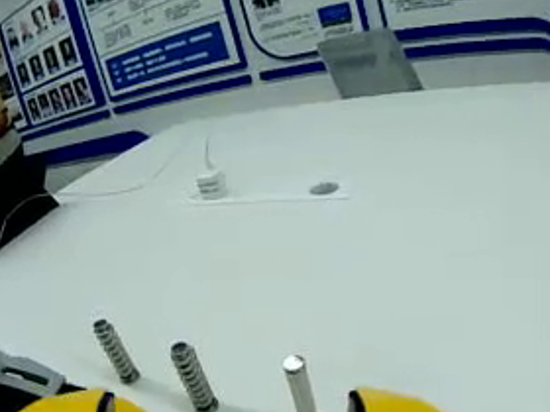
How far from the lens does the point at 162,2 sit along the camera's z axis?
235.6cm

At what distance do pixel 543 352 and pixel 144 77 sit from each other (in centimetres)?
287.9

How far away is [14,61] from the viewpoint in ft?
10.195

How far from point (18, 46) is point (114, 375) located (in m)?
3.786

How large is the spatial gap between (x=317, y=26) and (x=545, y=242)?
2.053m

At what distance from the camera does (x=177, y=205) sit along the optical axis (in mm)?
635

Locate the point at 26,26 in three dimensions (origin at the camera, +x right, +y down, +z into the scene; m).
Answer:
(-2.108, -1.567, 2.850)

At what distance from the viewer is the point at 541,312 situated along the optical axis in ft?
0.838

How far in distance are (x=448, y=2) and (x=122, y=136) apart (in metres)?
2.489

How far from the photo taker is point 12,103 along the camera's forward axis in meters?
3.377

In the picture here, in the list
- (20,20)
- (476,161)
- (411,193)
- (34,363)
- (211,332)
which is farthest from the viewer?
(20,20)

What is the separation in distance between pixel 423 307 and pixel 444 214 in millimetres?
152

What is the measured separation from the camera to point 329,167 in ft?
2.082

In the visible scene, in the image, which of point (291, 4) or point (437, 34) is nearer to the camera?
point (437, 34)

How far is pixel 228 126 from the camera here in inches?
43.48

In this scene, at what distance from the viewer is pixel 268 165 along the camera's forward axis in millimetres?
714

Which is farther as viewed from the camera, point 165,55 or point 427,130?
point 165,55

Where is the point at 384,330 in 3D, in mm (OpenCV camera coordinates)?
(82, 92, 291)

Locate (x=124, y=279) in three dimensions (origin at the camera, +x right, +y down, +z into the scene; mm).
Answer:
(-172, 86, 450)

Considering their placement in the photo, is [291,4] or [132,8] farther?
[132,8]

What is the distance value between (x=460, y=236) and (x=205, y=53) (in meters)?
2.367

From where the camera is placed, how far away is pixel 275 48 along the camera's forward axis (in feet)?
7.432

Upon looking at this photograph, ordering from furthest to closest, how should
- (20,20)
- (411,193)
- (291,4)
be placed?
(20,20) → (291,4) → (411,193)
